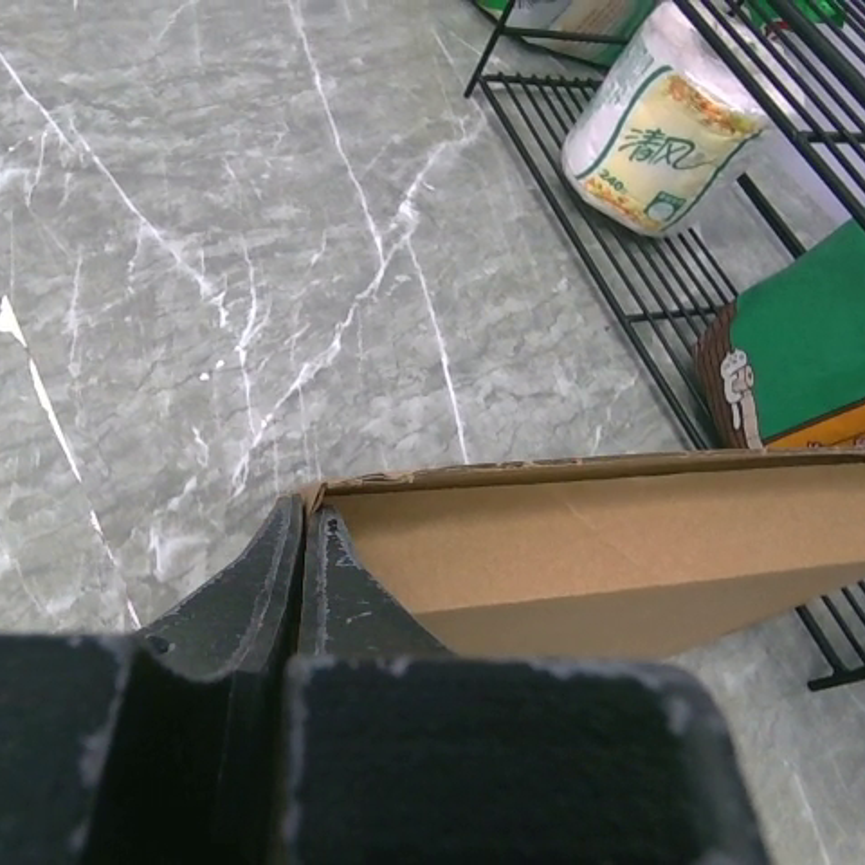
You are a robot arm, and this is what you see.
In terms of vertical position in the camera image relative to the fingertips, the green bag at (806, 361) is further up.
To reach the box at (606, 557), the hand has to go right.
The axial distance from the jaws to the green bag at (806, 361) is 6 in.
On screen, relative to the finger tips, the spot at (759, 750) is lower.
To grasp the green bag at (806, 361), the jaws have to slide right.
